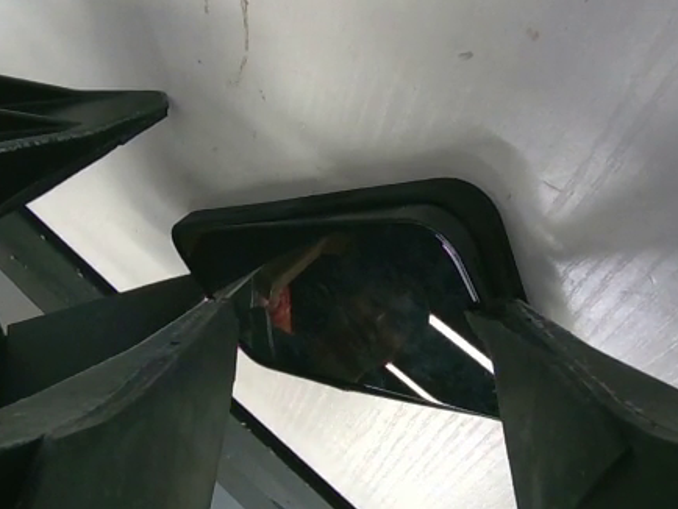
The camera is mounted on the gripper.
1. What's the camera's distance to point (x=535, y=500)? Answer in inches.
4.4
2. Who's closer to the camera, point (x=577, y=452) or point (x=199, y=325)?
point (x=577, y=452)
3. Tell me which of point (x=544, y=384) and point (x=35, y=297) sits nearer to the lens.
point (x=544, y=384)
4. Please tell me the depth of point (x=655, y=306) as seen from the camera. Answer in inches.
5.3
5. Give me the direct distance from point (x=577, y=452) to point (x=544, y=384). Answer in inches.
0.7
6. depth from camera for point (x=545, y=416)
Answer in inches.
4.1
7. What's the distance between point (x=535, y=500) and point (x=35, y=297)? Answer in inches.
19.0
